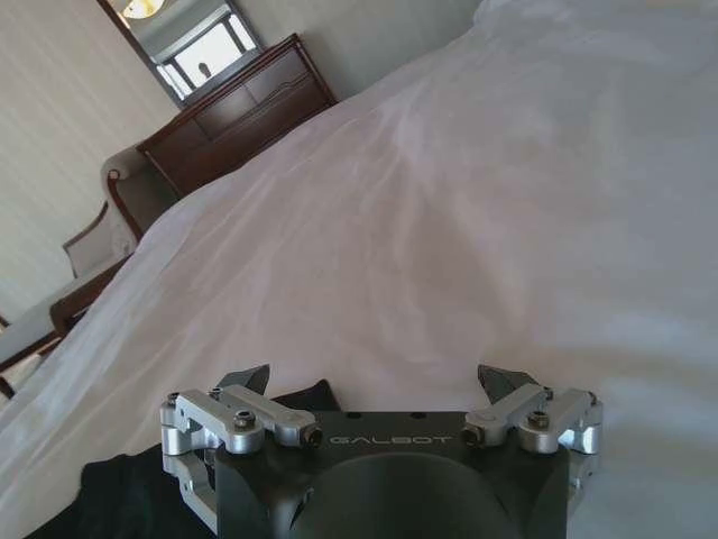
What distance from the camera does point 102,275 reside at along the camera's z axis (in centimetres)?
137.2

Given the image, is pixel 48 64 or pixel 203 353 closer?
pixel 203 353

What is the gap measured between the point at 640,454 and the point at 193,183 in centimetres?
286.1

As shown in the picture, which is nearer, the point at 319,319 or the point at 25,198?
the point at 319,319

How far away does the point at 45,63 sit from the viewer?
2786 millimetres

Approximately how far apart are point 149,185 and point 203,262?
2.537m

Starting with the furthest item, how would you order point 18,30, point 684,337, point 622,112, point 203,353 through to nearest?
point 18,30, point 203,353, point 622,112, point 684,337

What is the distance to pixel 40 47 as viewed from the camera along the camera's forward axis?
2.746m

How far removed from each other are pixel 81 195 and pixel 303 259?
11.271ft

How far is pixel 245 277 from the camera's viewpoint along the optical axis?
45.4 cm

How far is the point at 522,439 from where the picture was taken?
0.121 meters

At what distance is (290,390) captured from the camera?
0.265 m

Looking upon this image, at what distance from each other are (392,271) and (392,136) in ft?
1.030

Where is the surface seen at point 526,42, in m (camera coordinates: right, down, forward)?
(0.216, -0.289, 0.544)

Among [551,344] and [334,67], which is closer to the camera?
[551,344]

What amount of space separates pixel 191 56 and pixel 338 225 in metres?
2.905

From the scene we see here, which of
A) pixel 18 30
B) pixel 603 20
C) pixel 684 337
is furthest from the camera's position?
pixel 18 30

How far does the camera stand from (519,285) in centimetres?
23.3

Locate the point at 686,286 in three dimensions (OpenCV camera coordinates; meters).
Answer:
(0.139, 0.006, 0.183)

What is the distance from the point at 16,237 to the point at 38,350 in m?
0.981

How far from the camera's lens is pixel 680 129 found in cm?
25.4

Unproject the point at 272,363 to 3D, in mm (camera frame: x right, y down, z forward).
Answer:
(-55, 61, 298)

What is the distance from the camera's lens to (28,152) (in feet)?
9.923
